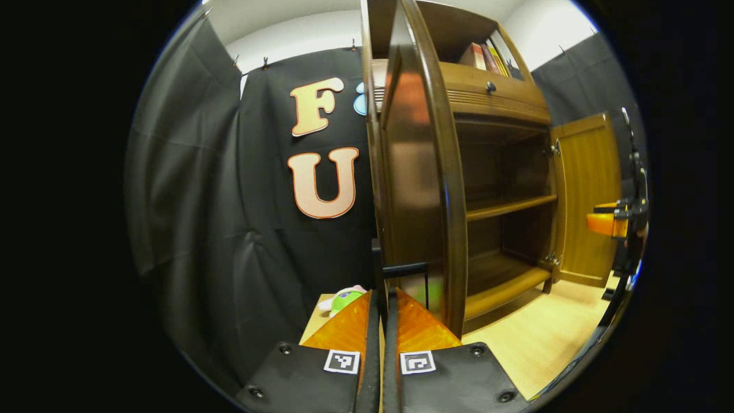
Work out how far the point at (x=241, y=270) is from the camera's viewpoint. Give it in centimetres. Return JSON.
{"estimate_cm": 96.2}
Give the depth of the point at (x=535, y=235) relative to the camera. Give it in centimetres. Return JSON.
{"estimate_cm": 58.7}
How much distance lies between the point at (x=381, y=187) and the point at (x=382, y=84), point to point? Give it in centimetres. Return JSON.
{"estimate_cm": 24.0}
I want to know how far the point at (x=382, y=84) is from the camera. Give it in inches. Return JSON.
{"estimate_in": 14.9}
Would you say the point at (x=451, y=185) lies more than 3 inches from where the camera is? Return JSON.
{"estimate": true}
